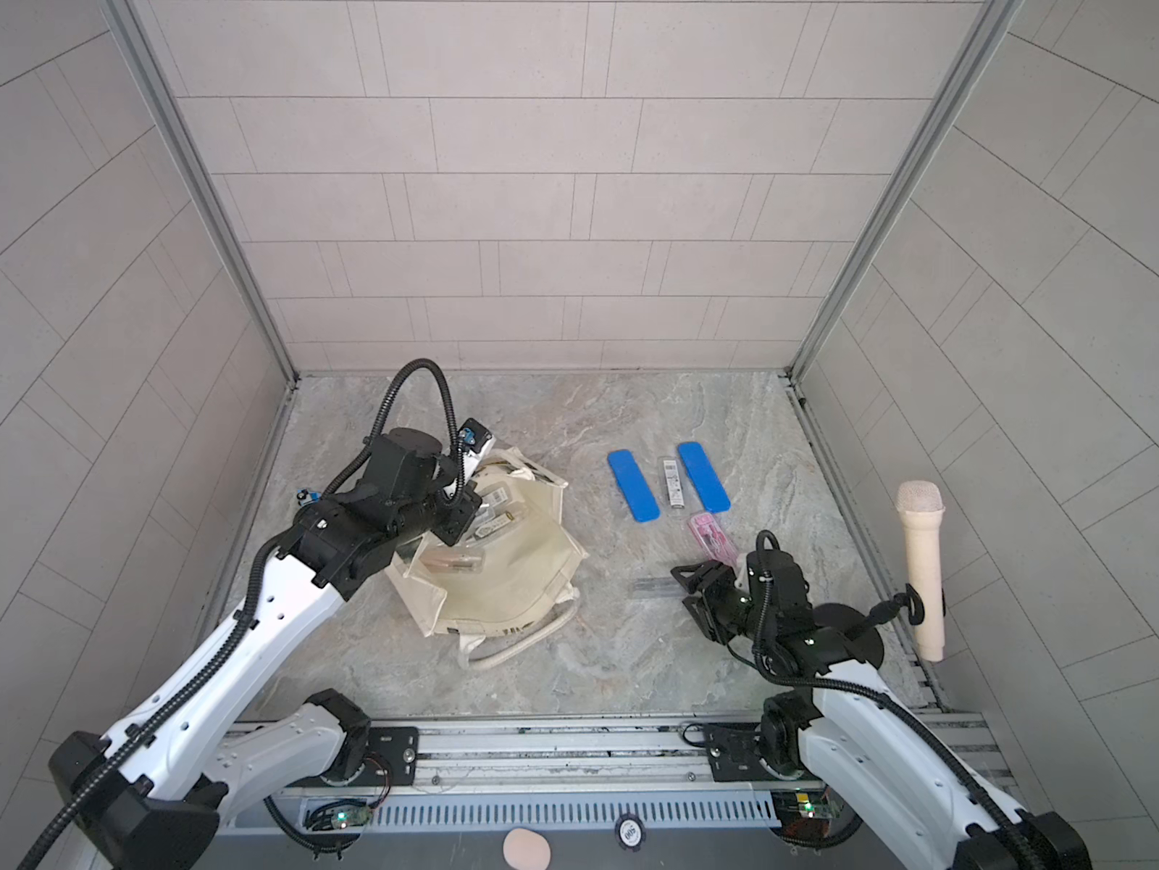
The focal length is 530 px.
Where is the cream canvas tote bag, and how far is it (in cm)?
(508, 587), 83.2 cm
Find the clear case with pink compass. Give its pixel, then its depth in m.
(437, 560), 0.882 m
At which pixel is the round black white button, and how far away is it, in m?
(628, 829), 0.680 m
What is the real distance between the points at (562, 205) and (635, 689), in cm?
80.5
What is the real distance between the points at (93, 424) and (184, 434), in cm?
18.8
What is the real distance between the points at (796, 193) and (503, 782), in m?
1.04
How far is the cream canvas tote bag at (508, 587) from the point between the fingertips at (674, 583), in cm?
26.5
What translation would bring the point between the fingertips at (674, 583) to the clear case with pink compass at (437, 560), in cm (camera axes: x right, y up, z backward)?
-38.2, 2.8, -3.2
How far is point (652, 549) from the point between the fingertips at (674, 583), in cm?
9.5
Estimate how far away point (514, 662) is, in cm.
81.6
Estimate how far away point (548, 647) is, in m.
0.83
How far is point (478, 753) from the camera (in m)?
0.74
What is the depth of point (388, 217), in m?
0.96
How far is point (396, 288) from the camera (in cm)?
108.5
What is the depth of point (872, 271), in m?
0.99
